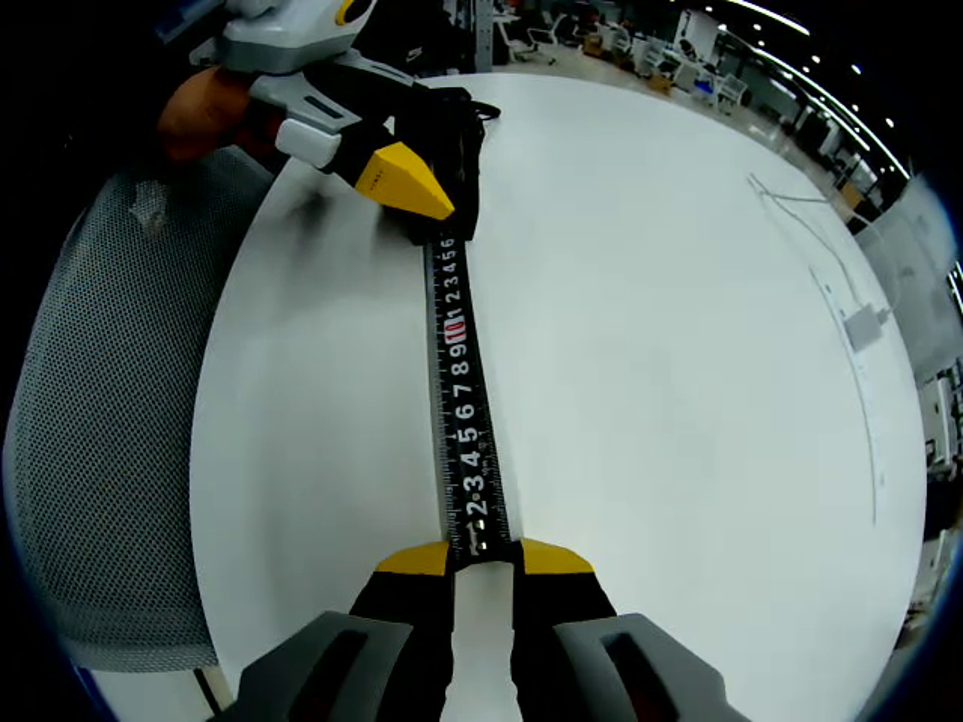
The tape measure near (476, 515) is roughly 21 mm across.
